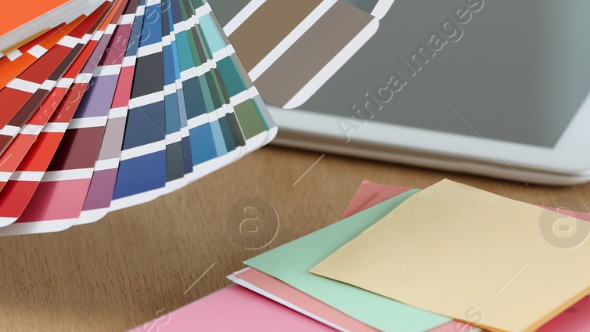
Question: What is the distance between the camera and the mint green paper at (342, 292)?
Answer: 48.9 cm

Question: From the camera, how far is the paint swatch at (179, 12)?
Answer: 53.1 cm

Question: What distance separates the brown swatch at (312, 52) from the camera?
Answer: 51.3 cm

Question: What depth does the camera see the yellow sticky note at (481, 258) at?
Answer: 49.7 cm

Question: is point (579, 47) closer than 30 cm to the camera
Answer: no

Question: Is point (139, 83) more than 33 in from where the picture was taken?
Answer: no

